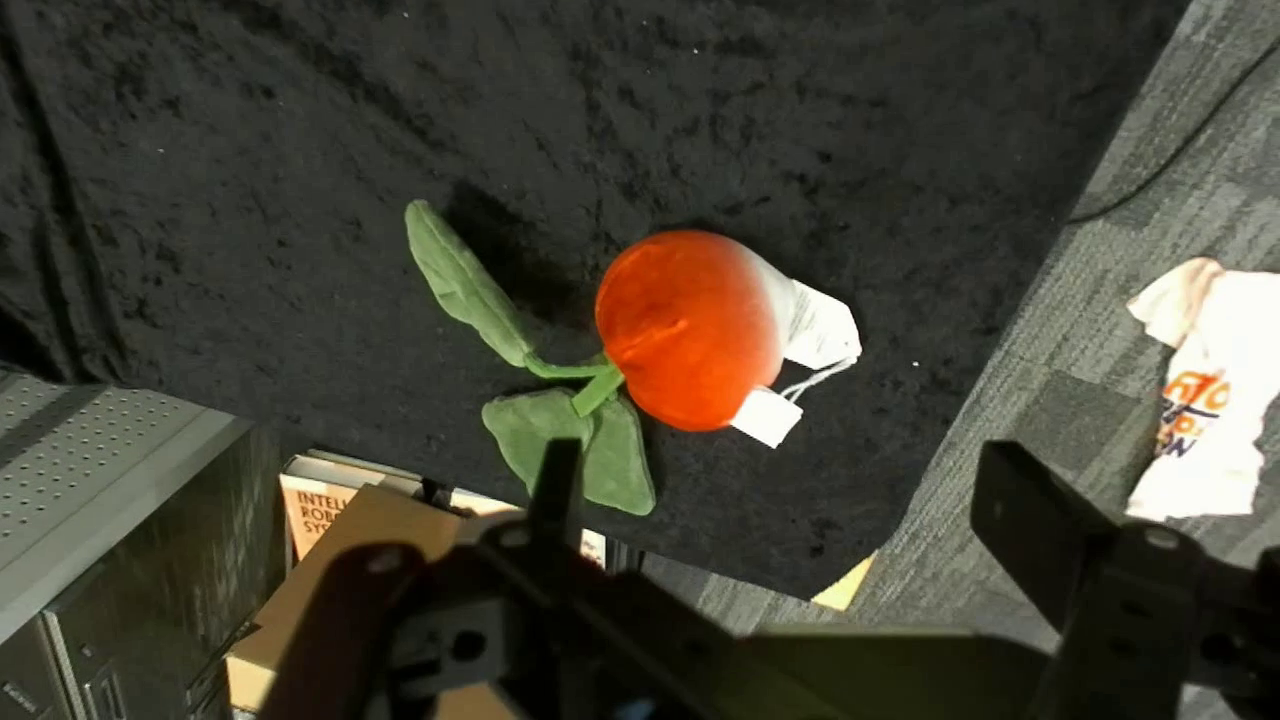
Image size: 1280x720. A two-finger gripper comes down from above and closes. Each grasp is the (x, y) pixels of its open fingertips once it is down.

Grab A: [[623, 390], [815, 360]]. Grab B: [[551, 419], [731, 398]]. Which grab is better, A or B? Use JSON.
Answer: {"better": "A", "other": "finger_hits_object"}

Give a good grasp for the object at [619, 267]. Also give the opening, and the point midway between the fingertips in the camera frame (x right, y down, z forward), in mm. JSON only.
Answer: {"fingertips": [[603, 355], [803, 326]], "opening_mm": 83, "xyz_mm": [23, -9, 296]}

